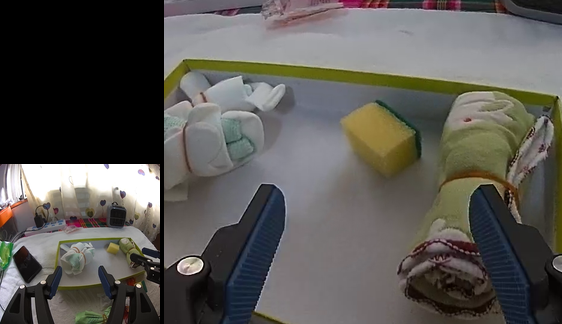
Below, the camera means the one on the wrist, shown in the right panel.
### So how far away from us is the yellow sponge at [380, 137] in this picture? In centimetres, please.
19.1 centimetres.

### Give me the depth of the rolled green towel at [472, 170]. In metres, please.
0.155 metres.

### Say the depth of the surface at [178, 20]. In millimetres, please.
387 millimetres.

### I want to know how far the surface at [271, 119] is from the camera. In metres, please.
0.253 metres.

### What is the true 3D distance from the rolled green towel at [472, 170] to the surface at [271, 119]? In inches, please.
6.0 inches.

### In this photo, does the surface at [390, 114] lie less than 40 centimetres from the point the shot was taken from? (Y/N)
Y.

